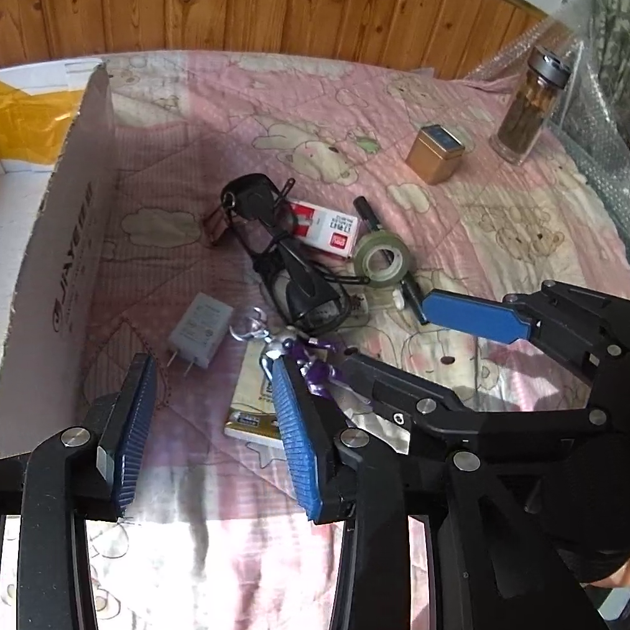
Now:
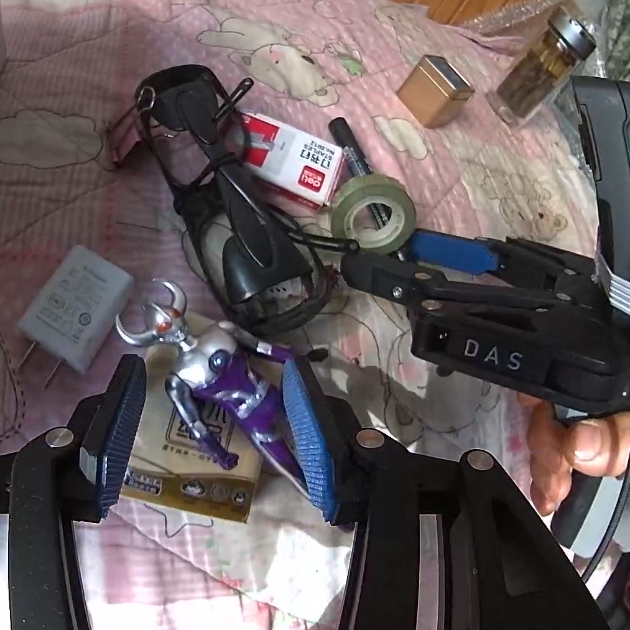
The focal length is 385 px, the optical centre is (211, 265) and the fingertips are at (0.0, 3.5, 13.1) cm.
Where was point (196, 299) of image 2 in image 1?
[272, 318]
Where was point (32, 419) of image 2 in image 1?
[175, 397]
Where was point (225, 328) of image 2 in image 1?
[290, 329]
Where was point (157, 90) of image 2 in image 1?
[234, 194]
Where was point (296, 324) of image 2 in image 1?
[333, 328]
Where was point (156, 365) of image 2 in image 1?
[252, 351]
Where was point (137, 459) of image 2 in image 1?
[243, 405]
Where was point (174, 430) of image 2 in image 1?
[265, 388]
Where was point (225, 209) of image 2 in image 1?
[285, 266]
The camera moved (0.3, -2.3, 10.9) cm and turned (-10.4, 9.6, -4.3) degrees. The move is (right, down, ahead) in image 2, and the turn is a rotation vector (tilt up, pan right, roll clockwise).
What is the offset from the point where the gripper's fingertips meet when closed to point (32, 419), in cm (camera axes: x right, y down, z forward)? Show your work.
In image 1: (175, 397)
Lens distortion: too large to triangulate
Depth ≈ 13.1 cm
Right of the camera ≈ -7.0 cm
Down from the camera ≈ 6.1 cm
Offset = (right, down, depth) − fingertips = (-7.0, 6.1, 13.1) − (0.0, 3.5, 13.1) = (-7.0, 2.6, 0.0) cm
If I closed now, would that point be between the fingertips? no
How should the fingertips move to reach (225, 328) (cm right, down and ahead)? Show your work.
In image 1: (290, 329)
Lens distortion: small
Corrected for the turn = (290, 329) rotated by (10.4, -9.6, 4.3) degrees = (221, 261)
Disparity in y = 261 − 328 = -67 px
Pixels from centre = 261 − 265 = -4 px
Depth = (focal length × move down − pixels from centre × move ahead) ÷ disparity = (385 × (-2.3) − (-4) × 10.9) ÷ (-67) = (-885.5 − (-43.6)) ÷ (-67) = -841.9 ÷ (-67) = 12.6 cm
Right of the camera = (x − centre x) × depth ÷ focal length = (225 − 211) × 12.6 ÷ 385 = 0.5 cm
Down from the camera = (y − centre y) × depth ÷ focal length = (328 − 265) × 12.6 ÷ 385 = 2.1 cm
Offset = (right, down, depth) − fingertips = (0.5, 2.1, 12.6) − (0.0, 3.5, 13.1) = (0.5, -1.4, -0.5) cm
If I closed now, would that point be between the fingertips? maybe
